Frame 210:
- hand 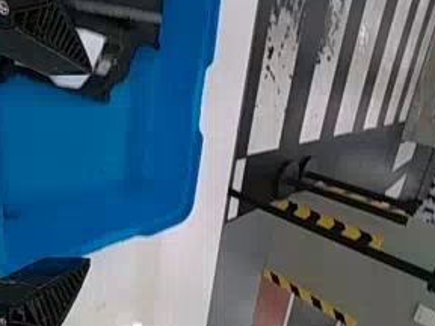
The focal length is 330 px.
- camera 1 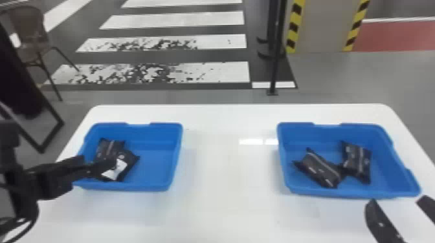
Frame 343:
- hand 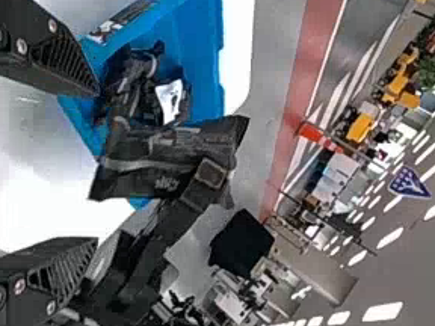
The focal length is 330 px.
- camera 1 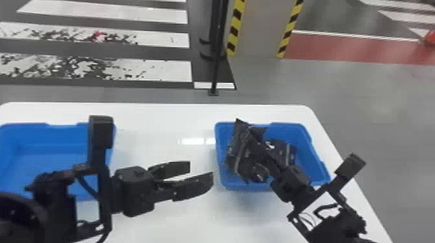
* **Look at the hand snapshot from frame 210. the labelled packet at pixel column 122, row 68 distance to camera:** 0.34 metres.
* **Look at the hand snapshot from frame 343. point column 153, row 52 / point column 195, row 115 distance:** 0.21 metres.
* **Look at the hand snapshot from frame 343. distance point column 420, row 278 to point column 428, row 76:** 6.21 metres.
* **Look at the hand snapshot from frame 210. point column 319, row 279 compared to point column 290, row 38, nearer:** Point column 290, row 38.
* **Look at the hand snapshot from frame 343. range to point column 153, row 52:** 0.43 metres.
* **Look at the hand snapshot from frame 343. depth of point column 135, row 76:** 0.41 metres.
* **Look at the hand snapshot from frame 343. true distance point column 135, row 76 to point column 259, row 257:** 4.67 metres.
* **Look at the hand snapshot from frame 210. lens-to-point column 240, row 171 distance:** 2.09 metres.
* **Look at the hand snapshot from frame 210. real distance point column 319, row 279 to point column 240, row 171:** 1.12 metres.
